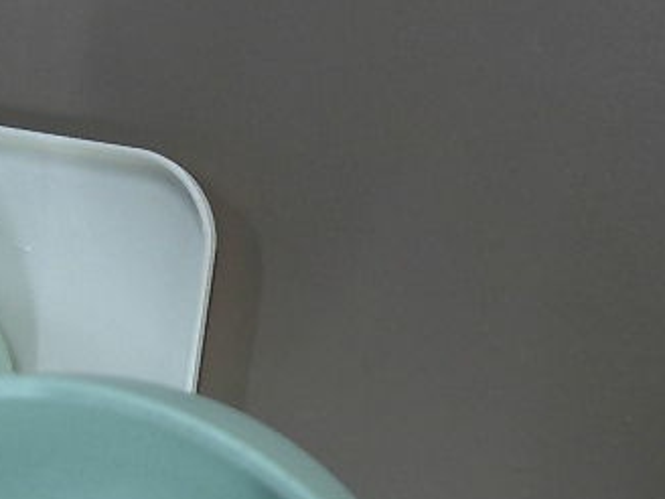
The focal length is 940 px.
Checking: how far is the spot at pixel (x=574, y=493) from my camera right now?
32.7 cm
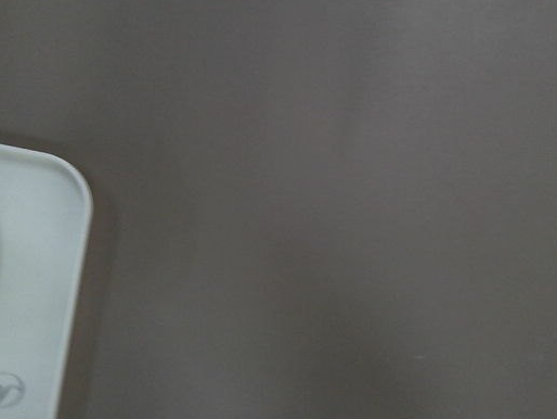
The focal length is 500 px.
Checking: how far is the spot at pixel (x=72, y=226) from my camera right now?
33.8 cm
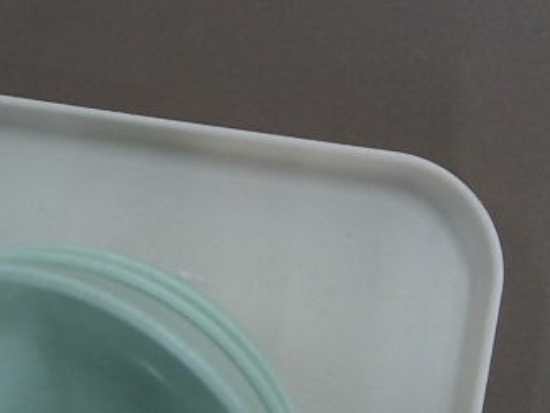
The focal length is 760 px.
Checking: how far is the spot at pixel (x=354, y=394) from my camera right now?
23.7 cm
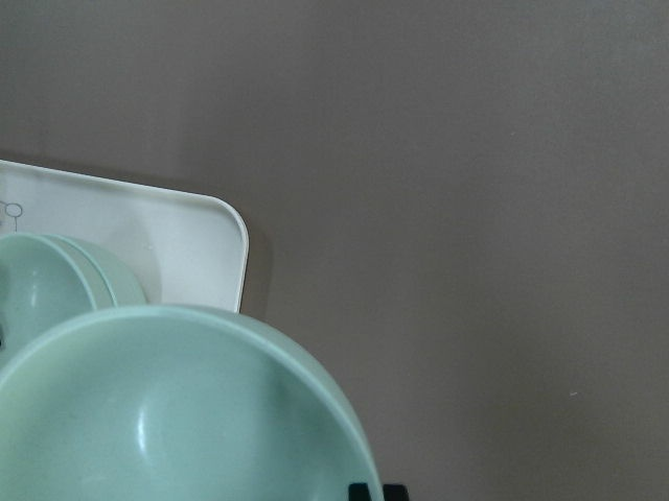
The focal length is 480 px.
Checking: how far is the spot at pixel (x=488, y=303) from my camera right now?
32.0 cm
